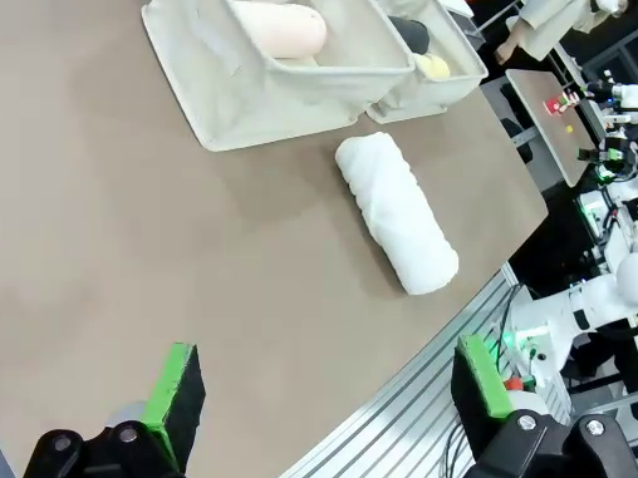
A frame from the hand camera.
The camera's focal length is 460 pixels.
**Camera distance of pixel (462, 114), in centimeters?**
Approximately 93.7cm

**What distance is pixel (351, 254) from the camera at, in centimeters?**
Approximately 54.0cm

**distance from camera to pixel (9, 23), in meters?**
Approximately 0.355m

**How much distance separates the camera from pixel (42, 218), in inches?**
Approximately 12.9in

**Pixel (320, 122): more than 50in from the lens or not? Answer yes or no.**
No

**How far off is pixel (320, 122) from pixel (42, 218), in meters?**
Approximately 0.355m

